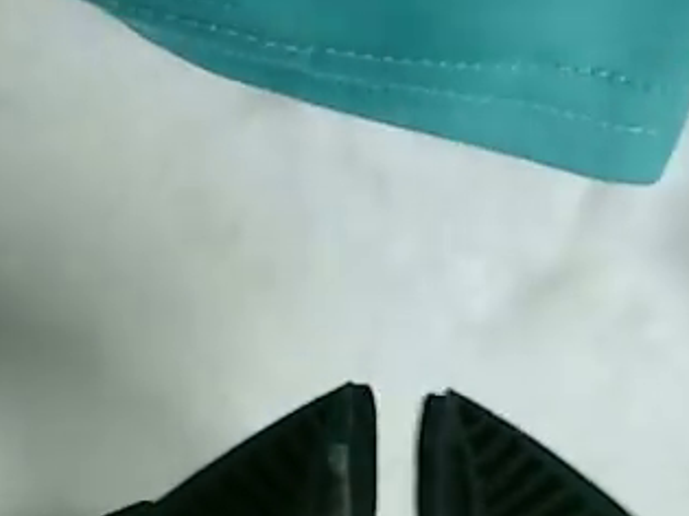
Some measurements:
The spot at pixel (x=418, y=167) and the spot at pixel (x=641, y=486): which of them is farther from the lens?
The spot at pixel (x=641, y=486)
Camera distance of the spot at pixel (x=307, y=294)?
Approximately 17.4 cm
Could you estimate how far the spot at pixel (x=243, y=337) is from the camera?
Approximately 18.2 cm
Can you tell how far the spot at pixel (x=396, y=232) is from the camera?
Approximately 16.3 cm
